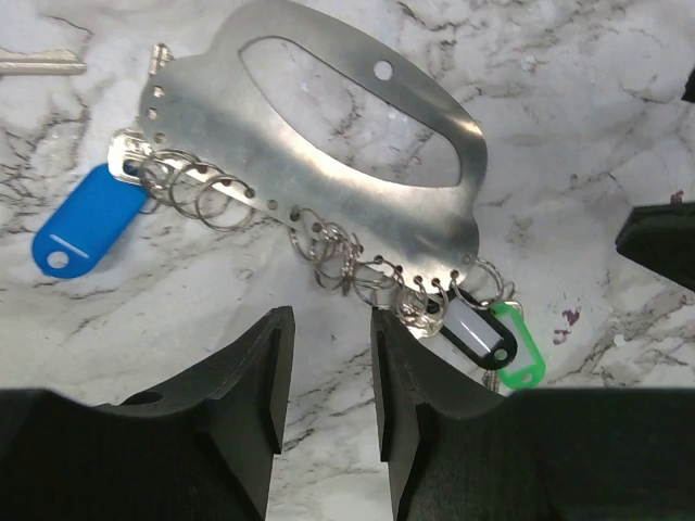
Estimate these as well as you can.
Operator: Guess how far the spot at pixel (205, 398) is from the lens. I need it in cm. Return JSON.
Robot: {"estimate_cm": 7.0}
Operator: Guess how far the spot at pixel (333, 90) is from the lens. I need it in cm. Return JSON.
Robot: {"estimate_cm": 17.2}
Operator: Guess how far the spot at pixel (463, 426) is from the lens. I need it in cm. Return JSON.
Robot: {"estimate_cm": 4.3}
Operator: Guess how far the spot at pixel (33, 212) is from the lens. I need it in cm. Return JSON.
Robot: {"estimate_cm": 16.0}
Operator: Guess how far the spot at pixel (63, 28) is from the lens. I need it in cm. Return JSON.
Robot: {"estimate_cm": 15.1}
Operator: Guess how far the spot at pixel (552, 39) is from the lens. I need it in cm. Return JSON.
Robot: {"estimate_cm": 18.5}
